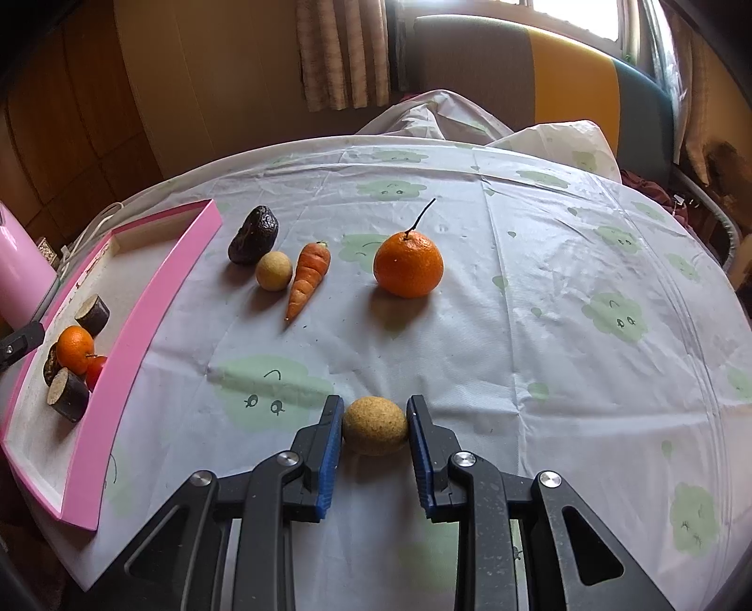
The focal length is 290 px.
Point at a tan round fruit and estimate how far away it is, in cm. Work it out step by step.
Pixel: (375, 426)
Endpoints: (375, 396), (375, 456)
Apparent size = 456 − 396 = 60 px
Actual size ≈ 2.4 cm
Depth = focal length × actual size / apparent size = 290 × 2.4 / 60 = 11.6 cm
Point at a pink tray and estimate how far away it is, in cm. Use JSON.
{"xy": [181, 263], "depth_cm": 19.6}
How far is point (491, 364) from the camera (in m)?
0.139
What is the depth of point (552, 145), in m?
0.389
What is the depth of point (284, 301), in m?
0.178
